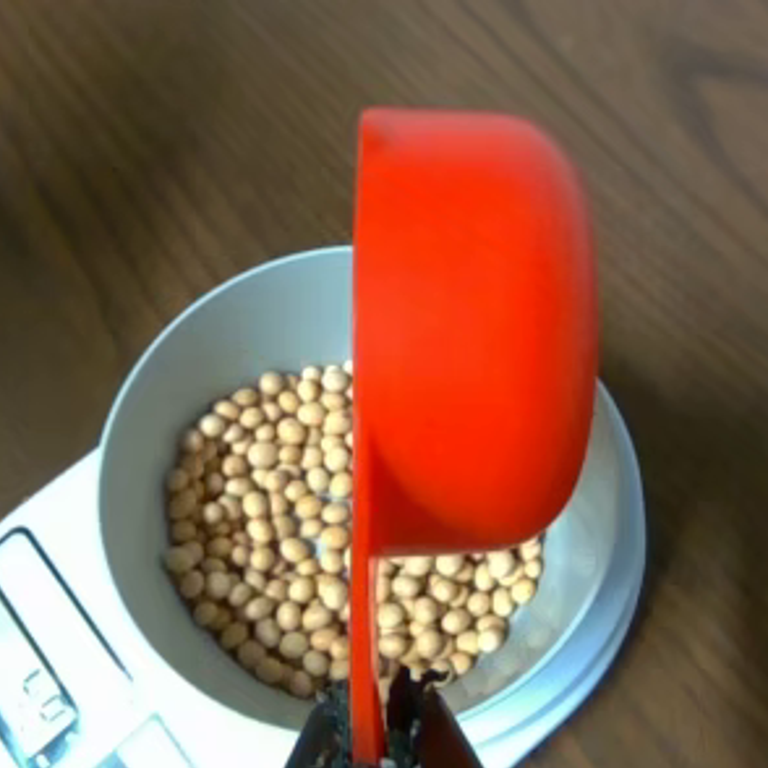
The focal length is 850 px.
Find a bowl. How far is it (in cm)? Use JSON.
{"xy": [267, 325], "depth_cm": 22.6}
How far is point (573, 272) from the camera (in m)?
0.101
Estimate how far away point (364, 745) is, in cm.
8.2
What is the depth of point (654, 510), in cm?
27.1
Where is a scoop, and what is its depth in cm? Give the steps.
Pixel: (471, 233)
Edges: (354, 437), (587, 439)
Apparent size = sqrt((587 - 354)^2 + (439 - 437)^2) = 233 px
Physical size ≈ 2.9 cm
Depth = focal length * physical size / apparent size = 850 * 2.9 / 233 = 10.6 cm
